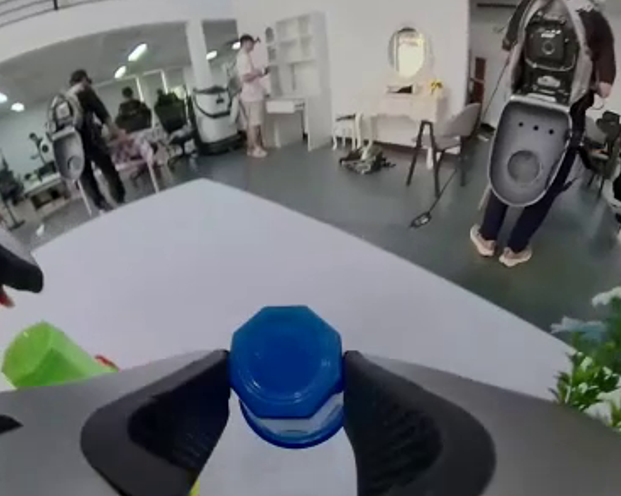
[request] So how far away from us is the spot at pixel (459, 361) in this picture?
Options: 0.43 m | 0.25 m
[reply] 0.25 m
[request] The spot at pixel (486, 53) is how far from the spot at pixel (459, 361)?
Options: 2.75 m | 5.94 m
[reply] 5.94 m
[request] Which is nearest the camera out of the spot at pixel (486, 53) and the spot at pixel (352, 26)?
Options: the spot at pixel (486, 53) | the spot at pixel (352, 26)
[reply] the spot at pixel (352, 26)
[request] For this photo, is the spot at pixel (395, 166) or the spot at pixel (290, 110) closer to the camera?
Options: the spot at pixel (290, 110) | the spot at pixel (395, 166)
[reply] the spot at pixel (395, 166)
